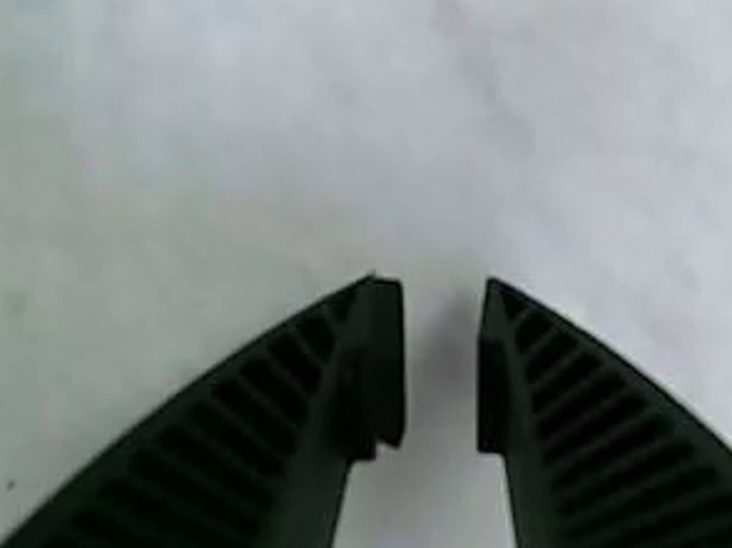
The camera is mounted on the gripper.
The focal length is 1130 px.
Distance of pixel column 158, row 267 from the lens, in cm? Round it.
That's 16 cm.
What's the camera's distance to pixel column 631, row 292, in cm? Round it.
It's about 16 cm away.
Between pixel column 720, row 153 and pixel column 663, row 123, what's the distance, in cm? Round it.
It's about 1 cm.
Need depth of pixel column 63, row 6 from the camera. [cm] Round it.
It's roughly 15 cm from the lens.
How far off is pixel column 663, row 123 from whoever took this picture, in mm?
Pixel column 663, row 123 sits about 155 mm away.
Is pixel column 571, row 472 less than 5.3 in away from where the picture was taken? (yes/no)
Yes
